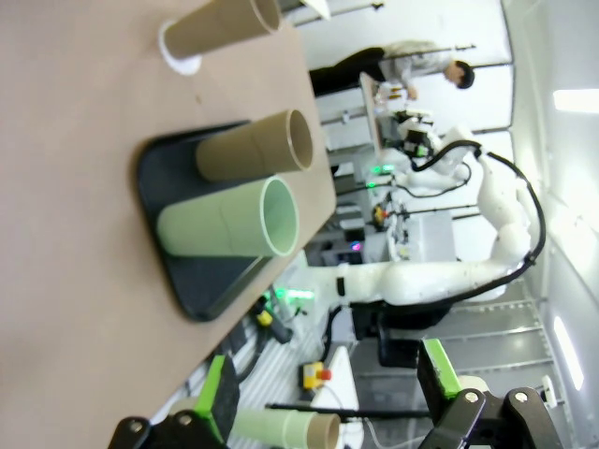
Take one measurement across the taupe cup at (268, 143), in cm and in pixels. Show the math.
Real span ~ 16.9 cm
Opposite edges: (195, 155), (311, 137)
Span in the image = sqrt((311 - 195)**2 + (155 - 137)**2) = 117 px
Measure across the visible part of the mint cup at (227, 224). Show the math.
Real span ~ 7.2 cm
Opposite edges: (227, 190), (227, 256)
Span in the image = 256 - 190 = 66 px
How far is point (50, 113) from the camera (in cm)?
26.5
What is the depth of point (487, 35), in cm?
277.3
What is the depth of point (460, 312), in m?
3.954
